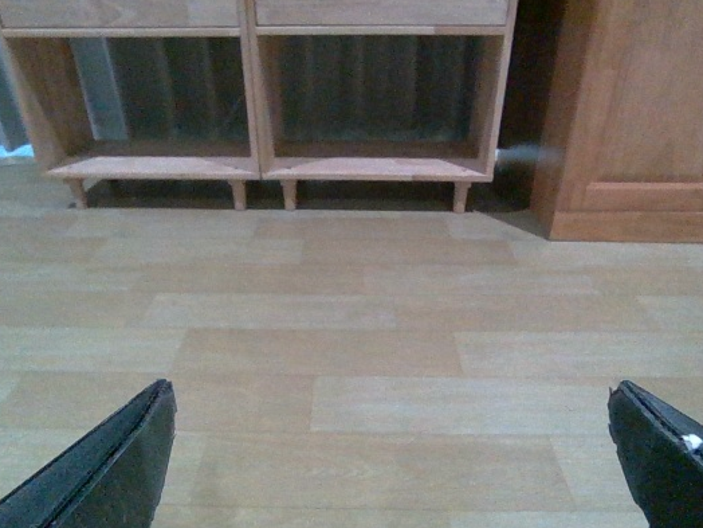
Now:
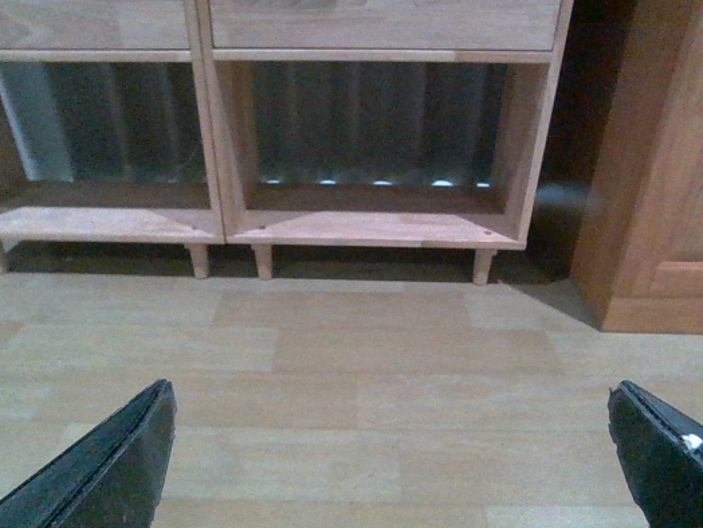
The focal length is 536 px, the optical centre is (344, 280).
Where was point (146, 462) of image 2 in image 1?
on the gripper
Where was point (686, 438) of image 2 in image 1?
on the gripper
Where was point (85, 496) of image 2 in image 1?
on the gripper
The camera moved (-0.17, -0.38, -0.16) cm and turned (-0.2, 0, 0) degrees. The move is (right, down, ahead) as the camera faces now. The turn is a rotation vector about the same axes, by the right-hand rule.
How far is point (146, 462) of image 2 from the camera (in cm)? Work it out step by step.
Same point in image 1: it moves with the camera, so can't triangulate
Depth by eye ≈ 8.7 cm
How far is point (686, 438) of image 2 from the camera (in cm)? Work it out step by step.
Same point in image 1: it moves with the camera, so can't triangulate
Depth by eye ≈ 8.1 cm
